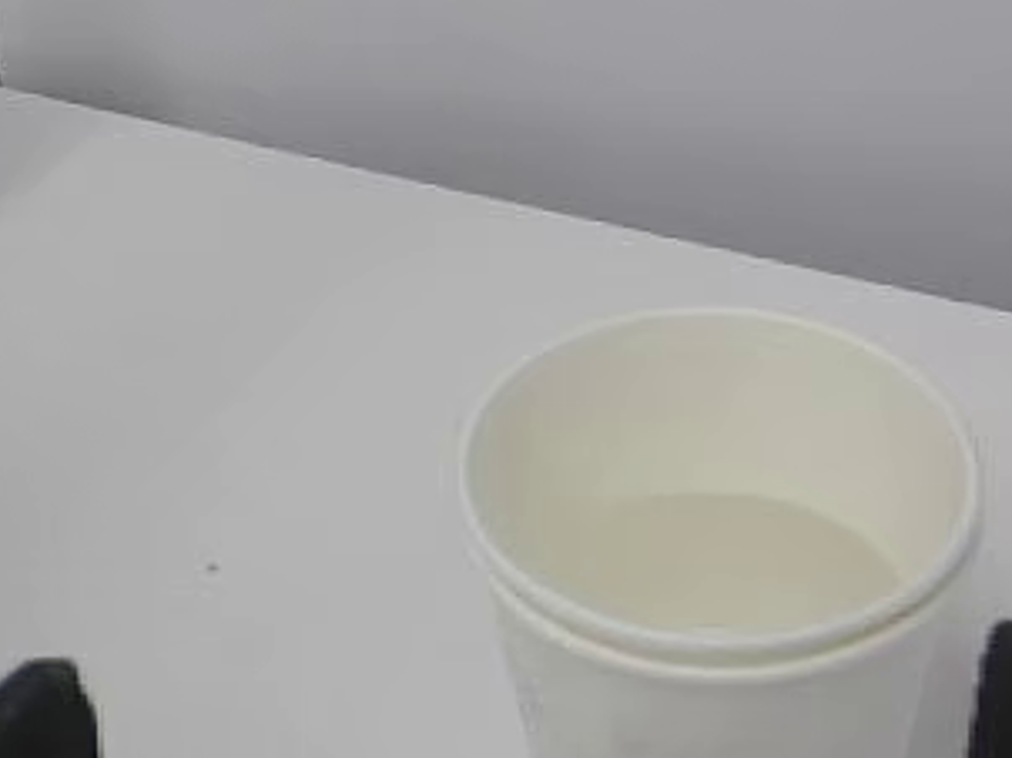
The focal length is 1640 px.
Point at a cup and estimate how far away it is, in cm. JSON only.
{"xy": [725, 504], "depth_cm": 26.8}
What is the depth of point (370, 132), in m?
0.511
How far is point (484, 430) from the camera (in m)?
0.236
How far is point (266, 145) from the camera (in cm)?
50.0
